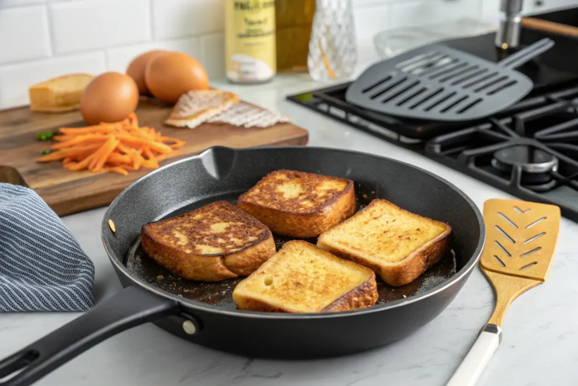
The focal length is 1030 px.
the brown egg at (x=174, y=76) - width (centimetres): 5.4
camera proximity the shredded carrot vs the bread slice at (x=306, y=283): bread slice
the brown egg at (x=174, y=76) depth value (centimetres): 110.0
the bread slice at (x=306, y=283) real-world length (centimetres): 9.6
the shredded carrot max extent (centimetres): 13.5
